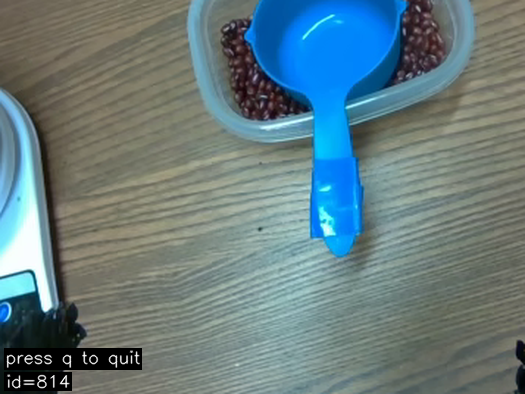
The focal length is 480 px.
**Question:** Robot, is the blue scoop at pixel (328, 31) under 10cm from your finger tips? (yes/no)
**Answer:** no

